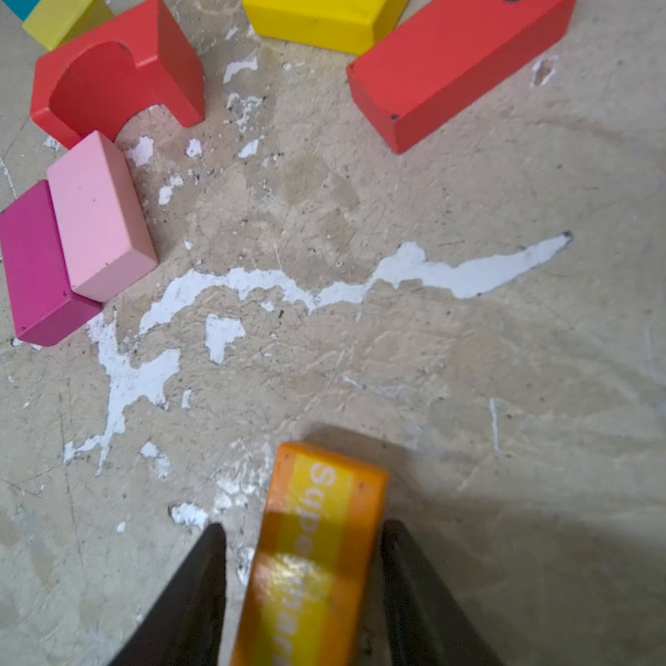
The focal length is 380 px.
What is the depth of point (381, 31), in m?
0.131
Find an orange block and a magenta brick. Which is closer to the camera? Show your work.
Orange block: at (329, 491), depth ≈ 8.7 cm
Magenta brick: at (52, 311), depth ≈ 14.0 cm
Compare the depths: 8.7 < 14.0
Answer: orange block
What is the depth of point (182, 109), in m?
0.150
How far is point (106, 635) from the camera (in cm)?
12.0
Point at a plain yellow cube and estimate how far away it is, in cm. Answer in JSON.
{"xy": [59, 26], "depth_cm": 15.4}
